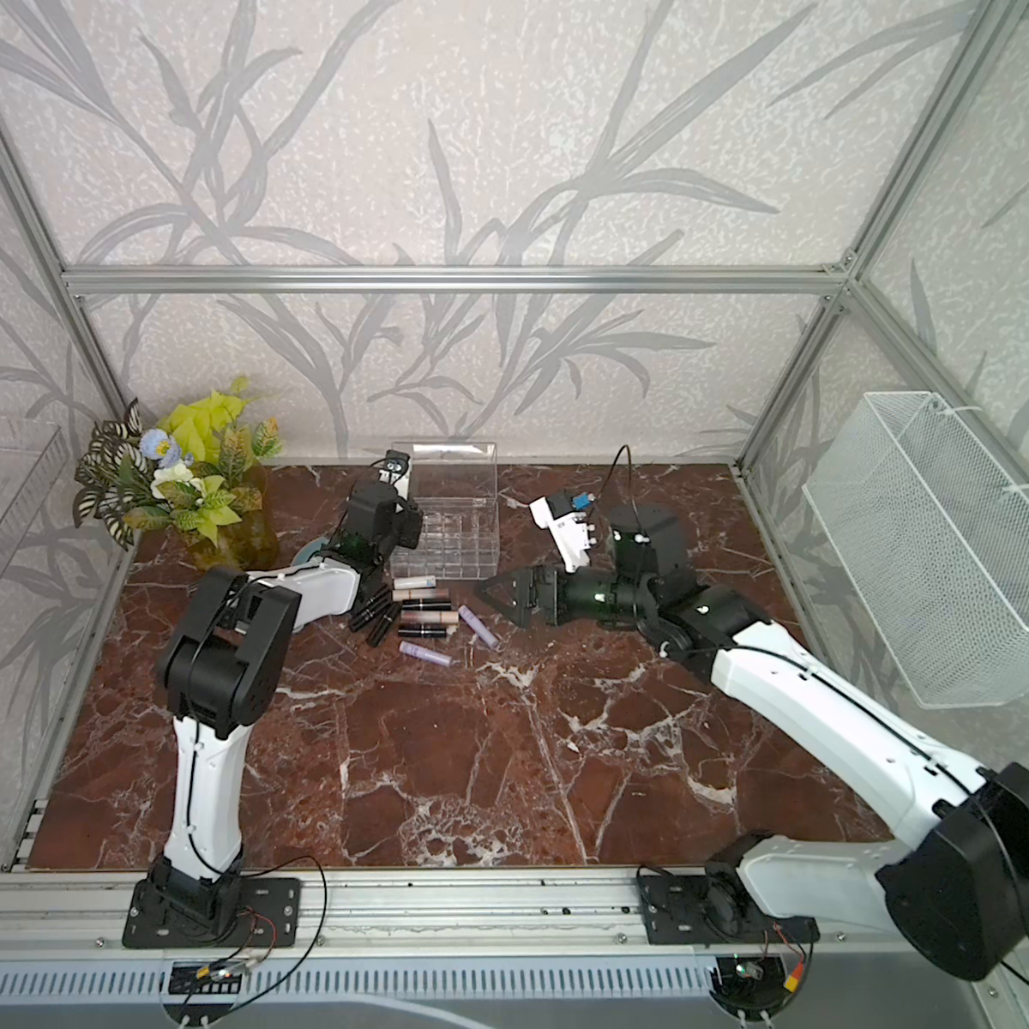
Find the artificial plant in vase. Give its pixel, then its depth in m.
(192, 476), 0.892 m
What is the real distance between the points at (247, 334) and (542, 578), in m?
0.681
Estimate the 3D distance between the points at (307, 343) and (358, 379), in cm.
11.2
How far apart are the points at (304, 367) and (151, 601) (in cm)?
47.3
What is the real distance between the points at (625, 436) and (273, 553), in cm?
70.9
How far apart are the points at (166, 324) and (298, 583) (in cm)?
62.9
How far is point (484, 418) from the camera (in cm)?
120.4
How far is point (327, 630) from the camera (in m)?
1.000
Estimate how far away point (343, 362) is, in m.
1.105
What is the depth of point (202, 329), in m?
1.050
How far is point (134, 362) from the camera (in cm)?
109.7
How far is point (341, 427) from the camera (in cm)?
121.9
